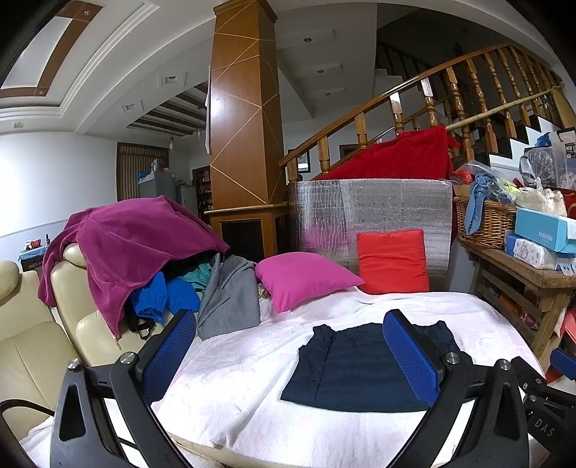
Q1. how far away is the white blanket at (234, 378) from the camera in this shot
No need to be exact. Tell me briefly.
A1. Maybe 22 in.

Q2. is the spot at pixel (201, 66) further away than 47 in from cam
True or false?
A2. true

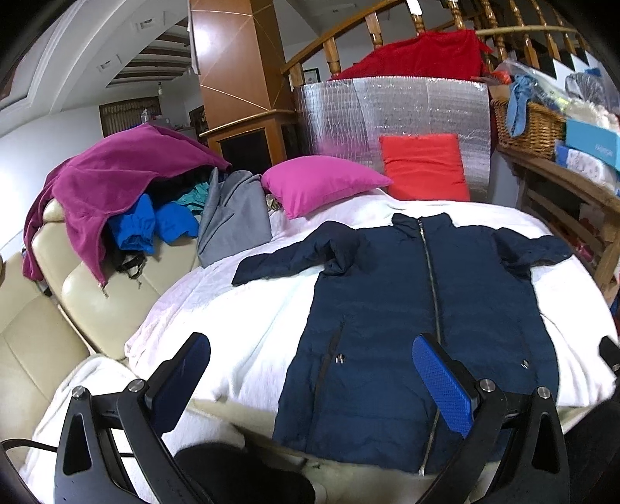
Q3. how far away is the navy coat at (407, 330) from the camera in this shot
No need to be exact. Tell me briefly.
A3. Maybe 15 in.

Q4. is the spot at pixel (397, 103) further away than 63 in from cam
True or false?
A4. false

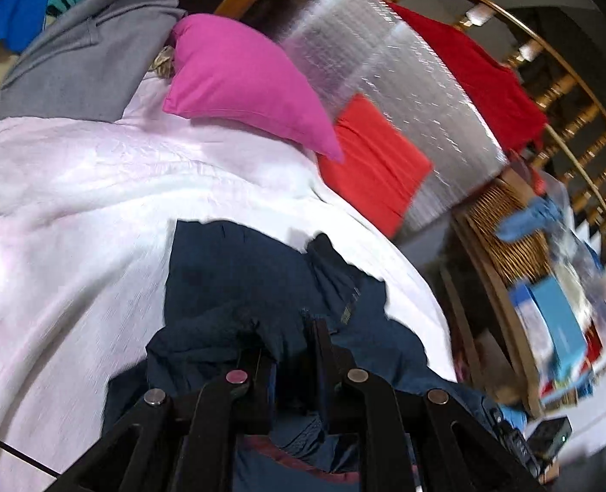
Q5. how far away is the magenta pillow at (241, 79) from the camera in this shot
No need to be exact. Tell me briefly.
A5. Maybe 14 in.

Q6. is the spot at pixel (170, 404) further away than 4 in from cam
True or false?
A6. false

